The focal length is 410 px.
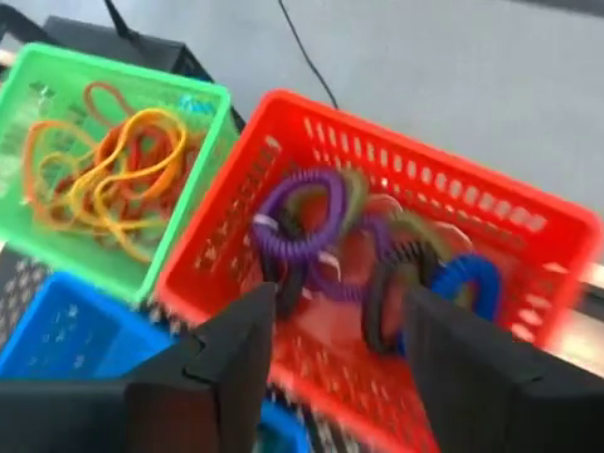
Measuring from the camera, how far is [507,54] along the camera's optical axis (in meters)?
1.211

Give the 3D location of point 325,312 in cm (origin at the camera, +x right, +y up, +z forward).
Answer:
(1.3, -4.6, 21.9)

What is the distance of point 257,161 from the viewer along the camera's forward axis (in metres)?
0.204

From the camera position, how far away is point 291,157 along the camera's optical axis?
8.74 inches

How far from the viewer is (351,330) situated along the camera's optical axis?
0.698 ft

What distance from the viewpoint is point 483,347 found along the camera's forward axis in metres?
0.069

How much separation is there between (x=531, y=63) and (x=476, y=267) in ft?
4.160

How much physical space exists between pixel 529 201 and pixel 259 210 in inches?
4.83

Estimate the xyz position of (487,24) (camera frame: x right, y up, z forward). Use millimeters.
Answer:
(575, 625, 1251)

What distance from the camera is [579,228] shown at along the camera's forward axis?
152 mm

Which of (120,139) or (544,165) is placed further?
(544,165)

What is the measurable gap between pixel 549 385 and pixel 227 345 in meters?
0.050

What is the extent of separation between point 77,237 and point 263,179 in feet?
0.463

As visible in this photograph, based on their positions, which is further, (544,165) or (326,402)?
(544,165)

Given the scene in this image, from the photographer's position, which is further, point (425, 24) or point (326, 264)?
point (425, 24)

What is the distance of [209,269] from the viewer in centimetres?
20.6

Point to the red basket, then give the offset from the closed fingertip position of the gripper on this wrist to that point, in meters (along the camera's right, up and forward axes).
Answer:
(537, 239), offset (0.093, 0.014, 0.070)

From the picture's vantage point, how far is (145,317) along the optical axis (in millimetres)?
200
